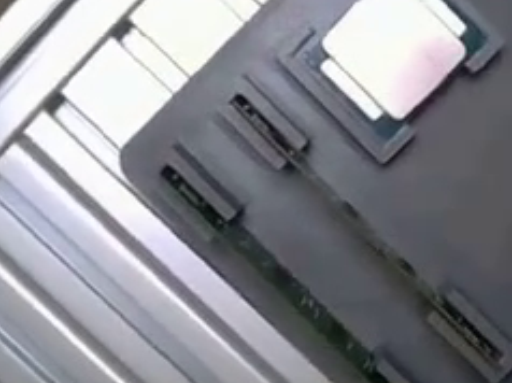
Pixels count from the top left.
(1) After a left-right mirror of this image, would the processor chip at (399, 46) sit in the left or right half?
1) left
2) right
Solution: 1)
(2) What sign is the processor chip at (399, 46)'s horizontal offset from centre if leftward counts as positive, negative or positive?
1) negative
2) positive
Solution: 1)
